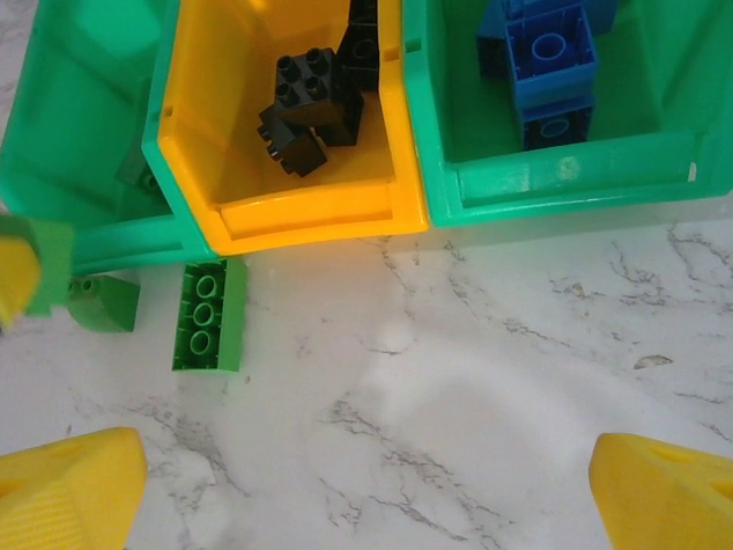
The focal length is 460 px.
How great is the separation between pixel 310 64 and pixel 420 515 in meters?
0.222

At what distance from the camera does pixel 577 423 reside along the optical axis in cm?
19.7

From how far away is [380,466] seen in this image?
8.65 inches

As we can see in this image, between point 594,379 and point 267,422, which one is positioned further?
point 267,422

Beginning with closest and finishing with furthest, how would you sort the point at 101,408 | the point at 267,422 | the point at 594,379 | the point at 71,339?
the point at 594,379 < the point at 267,422 < the point at 101,408 < the point at 71,339

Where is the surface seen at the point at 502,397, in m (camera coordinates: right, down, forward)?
(0.063, 0.057, 0.210)

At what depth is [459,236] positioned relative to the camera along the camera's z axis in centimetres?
23.9

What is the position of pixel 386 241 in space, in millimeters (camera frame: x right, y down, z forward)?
(11, -18, 252)

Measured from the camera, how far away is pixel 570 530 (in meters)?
0.187

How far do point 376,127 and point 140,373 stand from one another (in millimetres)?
210

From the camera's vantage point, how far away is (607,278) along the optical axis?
0.209m

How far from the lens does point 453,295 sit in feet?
0.758

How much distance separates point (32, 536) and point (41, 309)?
162 millimetres

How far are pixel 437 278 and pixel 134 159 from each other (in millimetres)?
208

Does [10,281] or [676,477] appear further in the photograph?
[10,281]

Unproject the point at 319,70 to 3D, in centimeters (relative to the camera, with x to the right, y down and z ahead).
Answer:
(-2.3, -10.2, 22.8)

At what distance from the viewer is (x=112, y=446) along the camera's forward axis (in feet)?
0.271

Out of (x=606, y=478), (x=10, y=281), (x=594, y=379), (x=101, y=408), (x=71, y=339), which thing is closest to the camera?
(x=606, y=478)

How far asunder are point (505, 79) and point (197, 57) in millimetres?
166

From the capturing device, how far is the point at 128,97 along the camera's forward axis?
347mm

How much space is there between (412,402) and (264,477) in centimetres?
9.0

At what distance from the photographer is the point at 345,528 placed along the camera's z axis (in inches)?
8.55

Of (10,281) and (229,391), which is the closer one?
(10,281)
